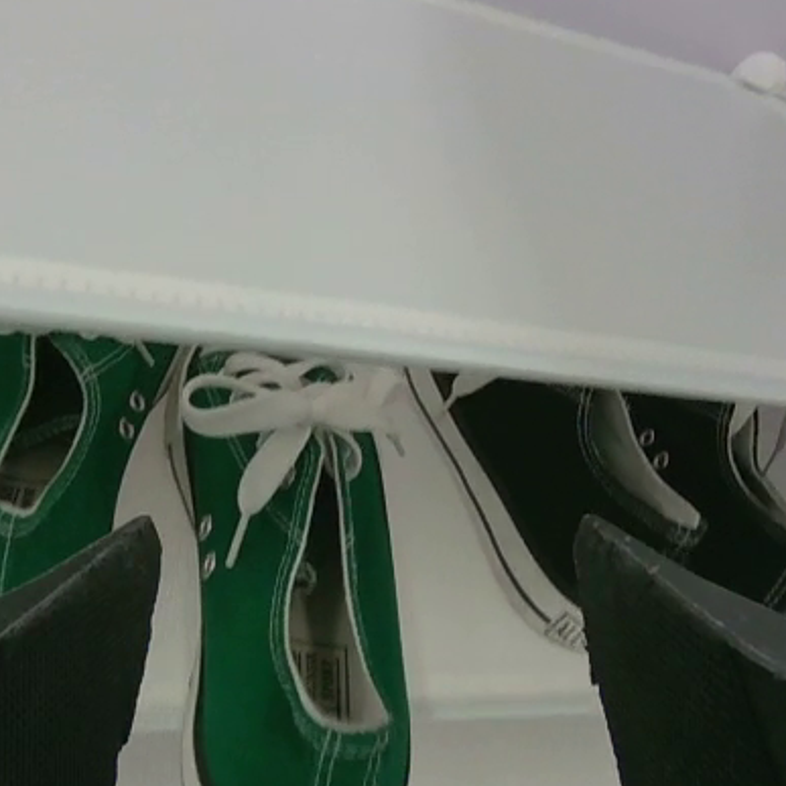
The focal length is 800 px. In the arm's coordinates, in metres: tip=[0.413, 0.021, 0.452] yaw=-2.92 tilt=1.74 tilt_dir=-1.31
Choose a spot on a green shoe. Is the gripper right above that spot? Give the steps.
Green shoe: pixel (299, 703)
Spot straight below the gripper: (277, 769)
Error right in the picture ≈ 0.003 m
Error up in the picture ≈ 0.013 m
Picture right, in the arm's axes = (cos(yaw), sin(yaw)) = (cos(-2.92), sin(-2.92)) = (-0.976, -0.220)
Picture up, in the arm's axes = (-sin(yaw), cos(yaw)) = (0.220, -0.976)
Move = error right · picture right + error up · picture up = 0.003 · (-0.976, -0.220) + 0.013 · (0.220, -0.976) = (0.000, -0.013) m
New position = tip + move = (0.413, 0.021) + (0.000, -0.013) = (0.413, 0.008) m
Length of the move = √(0.000² + (-0.013)²) = 0.013 m
Lined up (within 0.02 m)? 0.013 < 0.02, so yes
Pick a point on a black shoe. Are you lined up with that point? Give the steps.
Black shoe: pixel (543, 453)
Spot straight below the gripper: (277, 769)
Error right in the picture ≈ 0.104 m
Error up in the picture ≈ 0.156 m
Picture right, in the arm's axes = (cos(yaw), sin(yaw)) = (cos(-2.92), sin(-2.92)) = (-0.976, -0.220)
Picture up, in the arm's axes = (-sin(yaw), cos(yaw)) = (0.220, -0.976)
Move = error right · picture right + error up · picture up = 0.104 · (-0.976, -0.220) + 0.156 · (0.220, -0.976) = (-0.067, -0.175) m
New position = tip + move = (0.413, 0.021) + (-0.067, -0.175) = (0.346, -0.154) m
Length of the move = √((-0.067)² + (-0.175)²) = 0.187 m
Lined up (within 0.02 m)? 0.187 ≥ 0.02, so no
